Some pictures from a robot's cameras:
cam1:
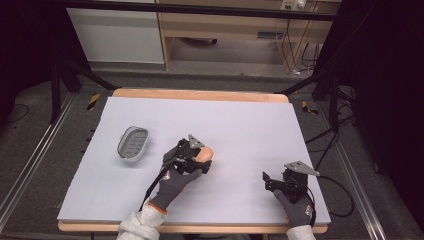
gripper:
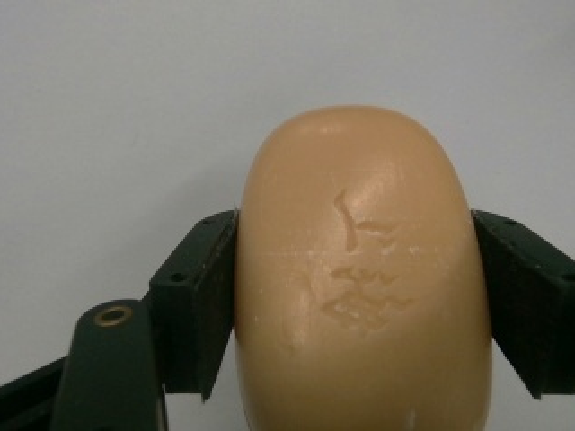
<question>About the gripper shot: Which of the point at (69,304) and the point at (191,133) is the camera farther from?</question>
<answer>The point at (191,133).</answer>
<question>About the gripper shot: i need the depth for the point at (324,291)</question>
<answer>7.5 cm.</answer>
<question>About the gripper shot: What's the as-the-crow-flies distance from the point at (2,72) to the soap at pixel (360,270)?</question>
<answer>23.2 cm.</answer>
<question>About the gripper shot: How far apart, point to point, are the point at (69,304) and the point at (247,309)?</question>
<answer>10.9 cm.</answer>
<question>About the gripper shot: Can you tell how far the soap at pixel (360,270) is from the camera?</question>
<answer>7.6 cm.</answer>
